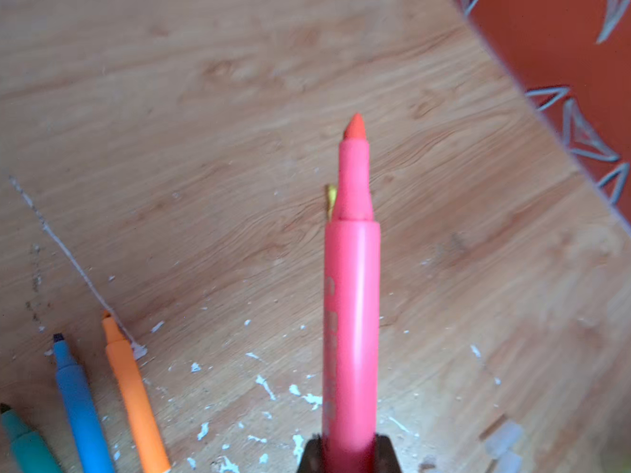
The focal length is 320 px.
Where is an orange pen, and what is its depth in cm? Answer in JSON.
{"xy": [146, 436], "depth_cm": 22.2}
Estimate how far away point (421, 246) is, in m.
0.34
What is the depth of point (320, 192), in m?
0.33
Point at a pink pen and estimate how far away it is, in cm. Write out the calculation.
Pixel: (351, 229)
Edges: (324, 340), (378, 341)
Span in pixels = sqrt((378 - 324)^2 + (341 - 340)^2) = 54 px
Real span ≈ 1.4 cm
Depth = focal length * real span / span in pixels = 320 * 1.4 / 54 = 8.3 cm
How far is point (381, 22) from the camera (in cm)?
42.3
